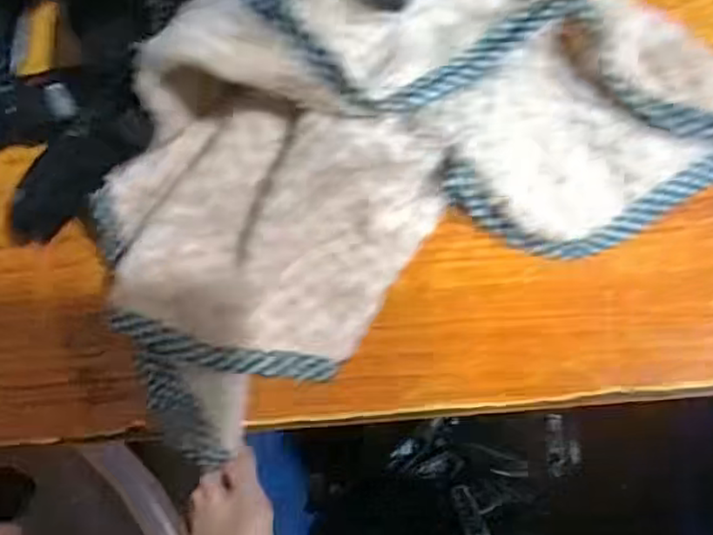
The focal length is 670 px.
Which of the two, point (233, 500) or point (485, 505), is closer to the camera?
point (233, 500)

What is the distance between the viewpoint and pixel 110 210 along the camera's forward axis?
0.210 m

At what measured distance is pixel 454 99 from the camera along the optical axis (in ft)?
0.641

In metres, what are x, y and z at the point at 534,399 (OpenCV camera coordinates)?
(0.055, 0.041, 0.204)

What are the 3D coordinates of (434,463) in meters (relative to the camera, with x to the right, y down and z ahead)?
(0.077, 0.191, 0.640)

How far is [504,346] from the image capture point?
0.675 feet

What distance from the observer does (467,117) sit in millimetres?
191

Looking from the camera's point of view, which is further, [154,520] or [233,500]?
[233,500]

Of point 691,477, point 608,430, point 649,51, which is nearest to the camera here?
point 649,51

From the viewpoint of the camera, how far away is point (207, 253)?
0.690 ft

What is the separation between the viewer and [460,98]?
19.5 cm

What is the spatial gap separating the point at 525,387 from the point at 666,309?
0.048 metres

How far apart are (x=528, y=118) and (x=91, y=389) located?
16.7 centimetres

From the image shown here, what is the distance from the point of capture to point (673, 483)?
1.848 feet

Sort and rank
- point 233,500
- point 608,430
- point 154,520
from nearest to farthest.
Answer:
point 154,520 < point 233,500 < point 608,430

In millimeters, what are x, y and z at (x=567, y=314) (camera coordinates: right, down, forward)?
(64, 14, 202)

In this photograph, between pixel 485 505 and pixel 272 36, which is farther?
pixel 485 505

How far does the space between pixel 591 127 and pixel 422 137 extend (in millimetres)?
53

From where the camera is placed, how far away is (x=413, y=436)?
0.653 metres

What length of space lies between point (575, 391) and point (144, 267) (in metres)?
0.137

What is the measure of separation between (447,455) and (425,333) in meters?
0.462

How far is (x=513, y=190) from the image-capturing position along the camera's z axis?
193 millimetres

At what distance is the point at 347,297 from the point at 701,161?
0.112 m
